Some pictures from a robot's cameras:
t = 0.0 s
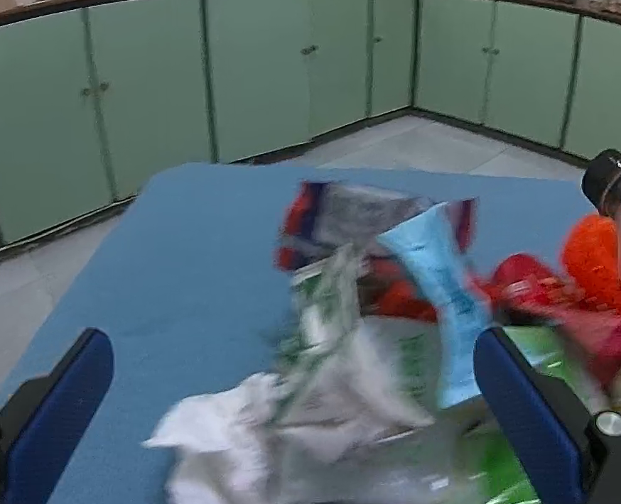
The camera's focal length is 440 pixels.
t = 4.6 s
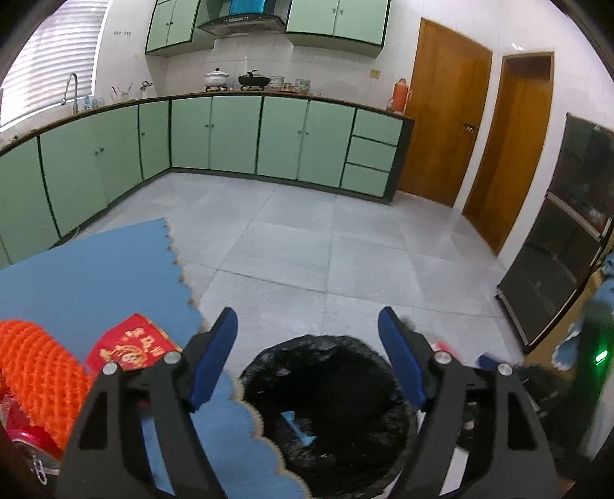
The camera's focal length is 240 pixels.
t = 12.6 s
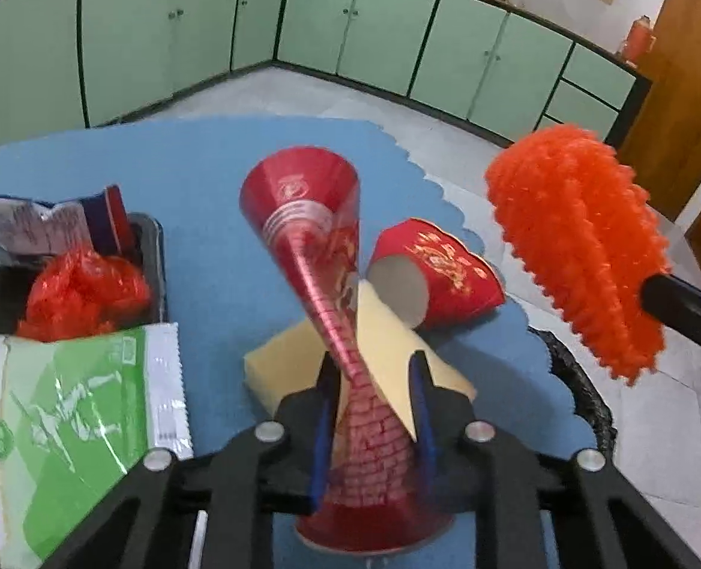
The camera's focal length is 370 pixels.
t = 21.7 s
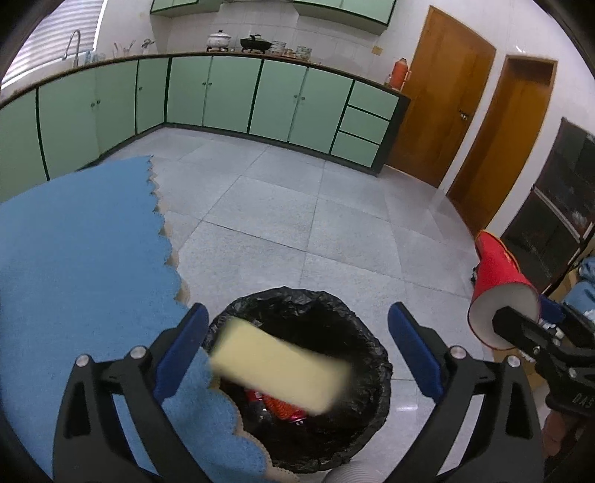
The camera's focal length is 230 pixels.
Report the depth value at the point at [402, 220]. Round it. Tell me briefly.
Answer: That's 57 inches.
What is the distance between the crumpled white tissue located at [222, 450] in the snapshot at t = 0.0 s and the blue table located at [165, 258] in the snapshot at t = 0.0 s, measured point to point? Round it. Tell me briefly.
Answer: Close to 9 inches.
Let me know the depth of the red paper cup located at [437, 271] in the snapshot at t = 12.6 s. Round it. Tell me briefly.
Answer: I'd say 9 inches.
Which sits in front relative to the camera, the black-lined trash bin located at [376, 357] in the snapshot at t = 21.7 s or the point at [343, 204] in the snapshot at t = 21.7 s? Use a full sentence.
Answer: The black-lined trash bin located at [376, 357] in the snapshot at t = 21.7 s is the nearer one.
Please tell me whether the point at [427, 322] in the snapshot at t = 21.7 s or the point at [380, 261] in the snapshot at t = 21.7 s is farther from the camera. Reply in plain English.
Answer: The point at [380, 261] in the snapshot at t = 21.7 s, I'd say.
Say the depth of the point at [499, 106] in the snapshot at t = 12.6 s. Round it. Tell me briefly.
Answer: It's 68 inches away.
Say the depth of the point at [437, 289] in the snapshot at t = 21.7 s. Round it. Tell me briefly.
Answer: 41 inches.
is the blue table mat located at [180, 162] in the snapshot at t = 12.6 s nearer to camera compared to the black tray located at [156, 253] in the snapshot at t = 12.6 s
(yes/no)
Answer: No
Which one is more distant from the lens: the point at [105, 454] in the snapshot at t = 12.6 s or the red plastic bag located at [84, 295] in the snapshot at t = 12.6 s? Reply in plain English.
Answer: Farther: the red plastic bag located at [84, 295] in the snapshot at t = 12.6 s
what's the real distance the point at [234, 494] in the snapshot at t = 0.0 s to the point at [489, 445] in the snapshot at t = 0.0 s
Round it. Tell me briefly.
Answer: About 4 inches, straight-line.
